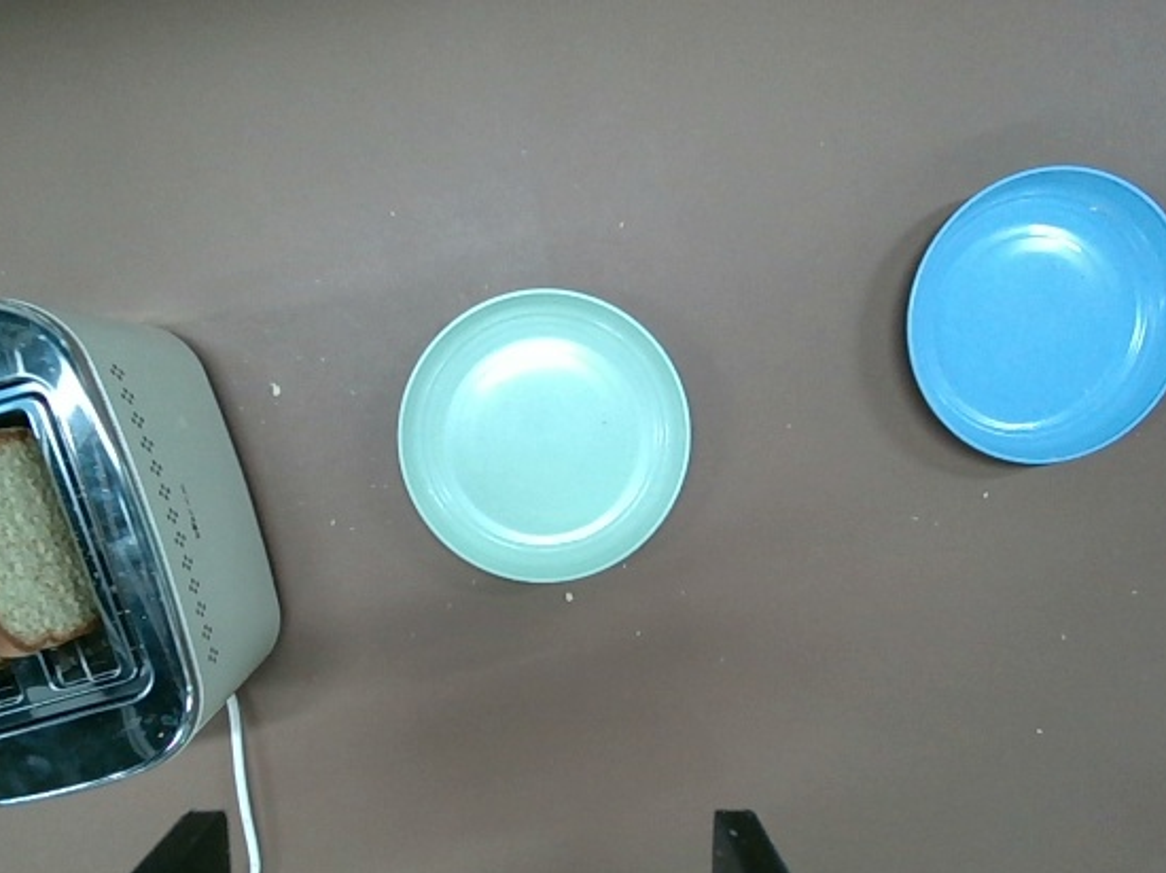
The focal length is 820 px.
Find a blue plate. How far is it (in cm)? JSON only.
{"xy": [1050, 318], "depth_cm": 56.9}
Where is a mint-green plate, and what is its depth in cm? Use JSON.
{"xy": [545, 407], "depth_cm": 57.2}
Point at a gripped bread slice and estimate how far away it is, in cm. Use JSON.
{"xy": [3, 556], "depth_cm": 37.6}
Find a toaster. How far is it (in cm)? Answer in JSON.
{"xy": [117, 401], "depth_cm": 41.4}
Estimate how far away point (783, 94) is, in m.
0.552
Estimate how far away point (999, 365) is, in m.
0.572
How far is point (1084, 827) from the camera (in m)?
0.636
